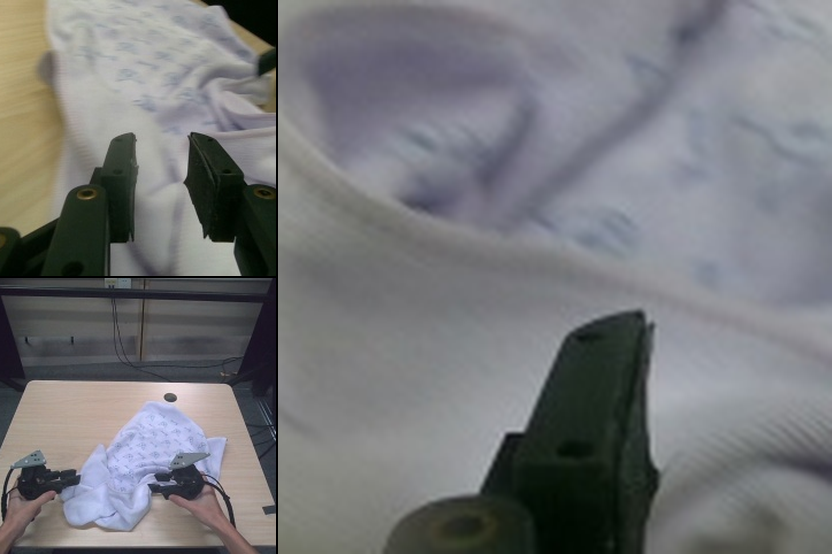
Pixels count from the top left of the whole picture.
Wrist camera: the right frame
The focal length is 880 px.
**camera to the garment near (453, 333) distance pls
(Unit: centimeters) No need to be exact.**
Its depth is about 16 cm.

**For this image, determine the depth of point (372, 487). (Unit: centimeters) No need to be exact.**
Its depth is about 14 cm.

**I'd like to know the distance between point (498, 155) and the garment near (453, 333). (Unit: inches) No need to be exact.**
Around 3 in, point to point.

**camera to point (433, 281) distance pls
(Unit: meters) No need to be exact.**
Roughly 0.16 m.

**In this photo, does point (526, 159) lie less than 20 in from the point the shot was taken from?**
Yes.

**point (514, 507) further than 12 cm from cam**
No.

